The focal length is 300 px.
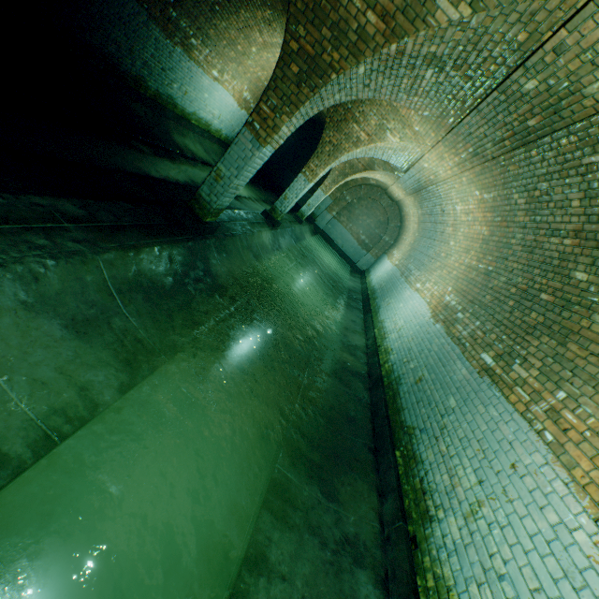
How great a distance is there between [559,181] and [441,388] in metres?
3.21

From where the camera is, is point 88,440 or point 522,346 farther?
point 522,346

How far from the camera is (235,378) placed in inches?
159

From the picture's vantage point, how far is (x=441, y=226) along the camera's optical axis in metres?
9.48

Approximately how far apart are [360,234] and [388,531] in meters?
17.6

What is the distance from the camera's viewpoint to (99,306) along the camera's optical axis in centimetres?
294

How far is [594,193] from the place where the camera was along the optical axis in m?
3.33

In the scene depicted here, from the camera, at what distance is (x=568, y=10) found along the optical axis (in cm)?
243

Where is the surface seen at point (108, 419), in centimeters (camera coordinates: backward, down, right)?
(-252, 101, -161)

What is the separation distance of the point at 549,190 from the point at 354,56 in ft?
10.4

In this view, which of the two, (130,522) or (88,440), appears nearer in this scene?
(130,522)

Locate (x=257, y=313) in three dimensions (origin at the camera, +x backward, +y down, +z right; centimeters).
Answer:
(-588, 27, -82)

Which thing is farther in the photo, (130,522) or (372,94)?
(372,94)

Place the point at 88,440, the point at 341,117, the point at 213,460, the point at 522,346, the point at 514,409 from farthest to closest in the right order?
the point at 341,117
the point at 522,346
the point at 514,409
the point at 213,460
the point at 88,440

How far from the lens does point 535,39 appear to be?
9.34 ft

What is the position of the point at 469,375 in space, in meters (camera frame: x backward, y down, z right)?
(-4.33, 1.10, 2.45)

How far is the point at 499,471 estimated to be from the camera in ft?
9.73

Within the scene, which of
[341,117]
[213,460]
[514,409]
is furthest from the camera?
[341,117]

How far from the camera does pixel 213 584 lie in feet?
7.38

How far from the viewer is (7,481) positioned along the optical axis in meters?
1.75

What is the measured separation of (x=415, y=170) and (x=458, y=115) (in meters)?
4.31

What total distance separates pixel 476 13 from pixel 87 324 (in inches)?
185

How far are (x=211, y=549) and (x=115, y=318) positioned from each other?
2.24 m
